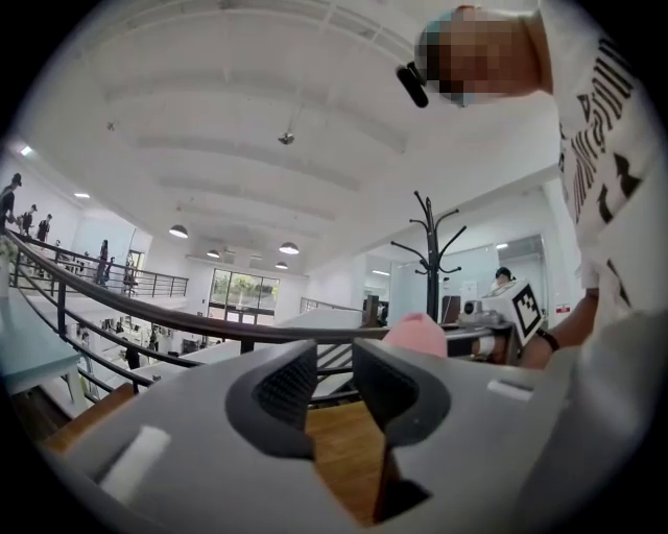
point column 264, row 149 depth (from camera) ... 2.5m
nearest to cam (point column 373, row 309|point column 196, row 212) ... point column 373, row 309
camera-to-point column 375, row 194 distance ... 2.8m
